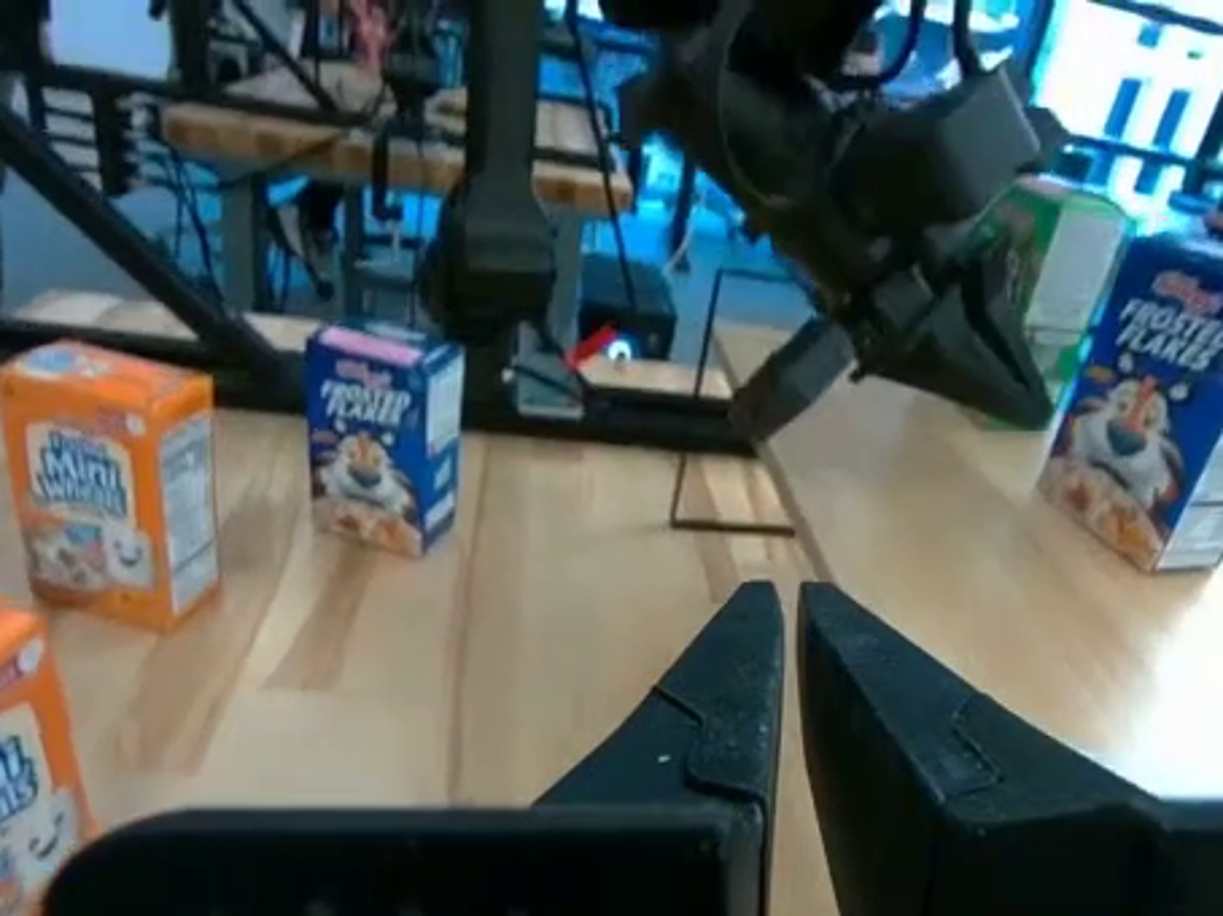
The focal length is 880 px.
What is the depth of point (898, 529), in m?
0.353
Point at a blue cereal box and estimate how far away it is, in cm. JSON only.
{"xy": [1221, 319], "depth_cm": 32.5}
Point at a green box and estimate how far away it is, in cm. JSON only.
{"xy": [1054, 224], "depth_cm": 41.5}
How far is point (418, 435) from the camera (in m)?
0.477
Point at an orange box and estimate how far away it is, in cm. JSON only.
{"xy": [101, 413], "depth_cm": 37.5}
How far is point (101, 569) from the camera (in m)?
0.411
